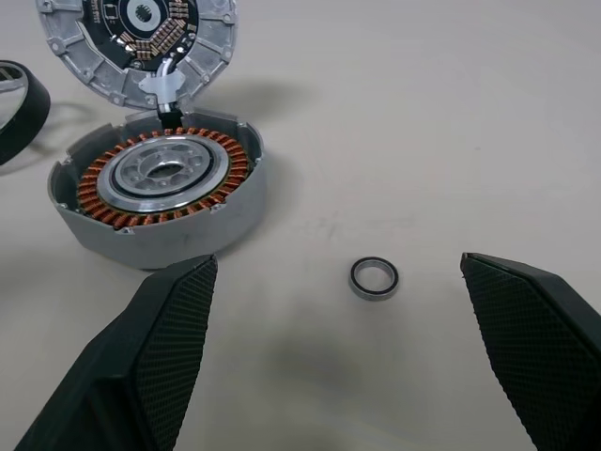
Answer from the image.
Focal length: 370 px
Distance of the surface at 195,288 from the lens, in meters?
I'd say 0.086 meters.
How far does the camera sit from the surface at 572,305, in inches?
Roughly 2.7 inches from the viewpoint.
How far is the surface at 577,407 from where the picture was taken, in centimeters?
About 6.2 centimeters from the camera.
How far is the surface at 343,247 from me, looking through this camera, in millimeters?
163 millimeters or so.
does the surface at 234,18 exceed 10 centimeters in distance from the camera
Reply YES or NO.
YES
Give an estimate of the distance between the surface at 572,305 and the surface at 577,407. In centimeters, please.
The distance is about 1.7 centimeters.
